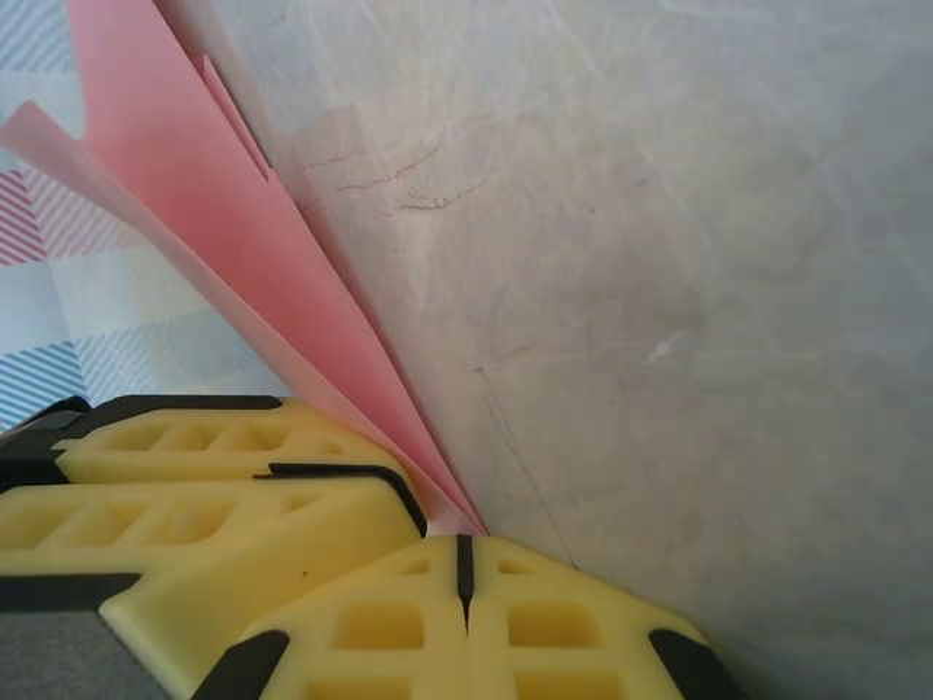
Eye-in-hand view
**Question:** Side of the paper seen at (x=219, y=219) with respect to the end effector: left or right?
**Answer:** left

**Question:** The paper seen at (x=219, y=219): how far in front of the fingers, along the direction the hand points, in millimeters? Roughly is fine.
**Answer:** 61 millimeters

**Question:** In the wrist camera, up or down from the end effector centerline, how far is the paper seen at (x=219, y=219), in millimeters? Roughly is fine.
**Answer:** 42 millimeters up

